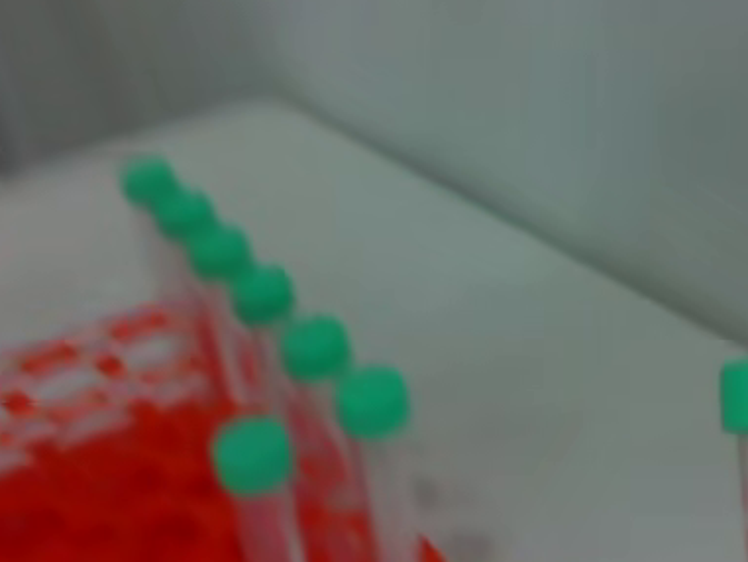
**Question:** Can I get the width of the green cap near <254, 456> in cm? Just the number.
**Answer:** 2.1

